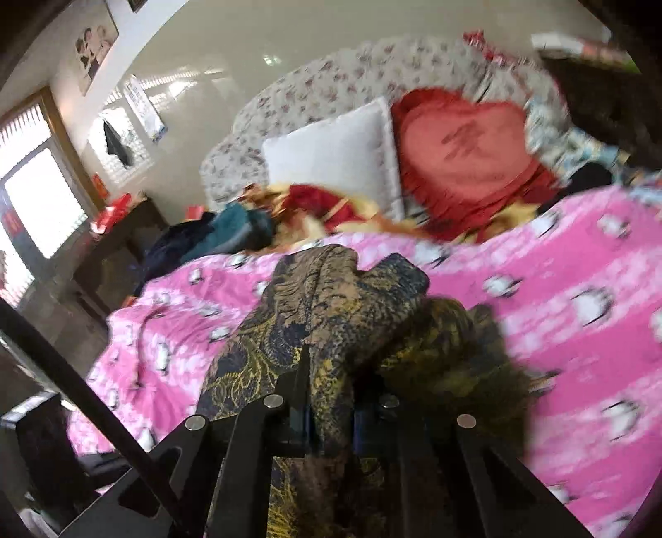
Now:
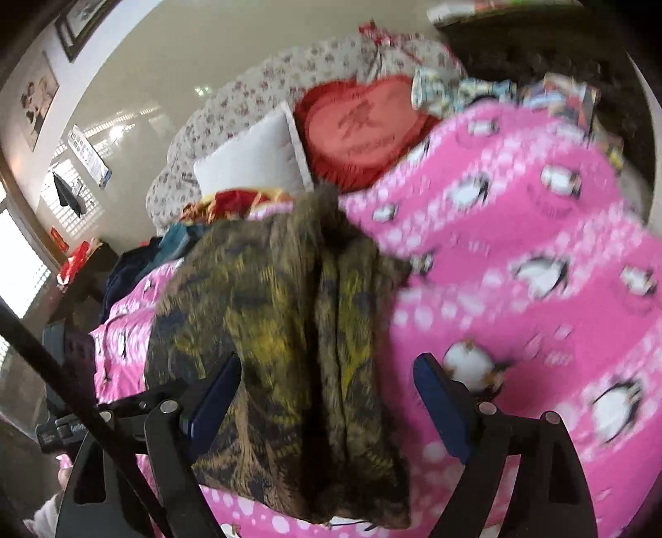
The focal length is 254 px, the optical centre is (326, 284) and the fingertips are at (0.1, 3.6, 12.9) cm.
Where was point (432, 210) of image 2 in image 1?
[554, 308]
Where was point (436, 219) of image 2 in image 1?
[557, 324]
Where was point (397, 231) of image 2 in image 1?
[515, 319]
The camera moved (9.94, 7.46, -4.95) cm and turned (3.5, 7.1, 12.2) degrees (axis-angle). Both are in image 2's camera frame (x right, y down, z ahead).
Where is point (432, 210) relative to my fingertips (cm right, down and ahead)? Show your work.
Same point in image 1: (554, 308)
Lens distortion: too large to triangulate
Depth: about 26.9 cm
Right of the camera: about 12.4 cm
Down from the camera: about -8.7 cm
From the fingertips = (right, down, depth) - fingertips = (12.4, -8.7, 26.9) - (0.1, 3.6, 12.9) = (12.3, -12.3, 14.0) cm
Is that point where the fingertips would close? no
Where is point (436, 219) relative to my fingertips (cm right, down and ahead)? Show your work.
Same point in image 1: (557, 324)
Lens distortion: too large to triangulate
Depth: about 25.1 cm
Right of the camera: about 11.9 cm
Down from the camera: about -7.0 cm
From the fingertips = (right, down, depth) - fingertips = (11.9, -7.0, 25.1) - (0.1, 3.6, 12.9) = (11.8, -10.6, 12.2) cm
Is that point where the fingertips would close? no
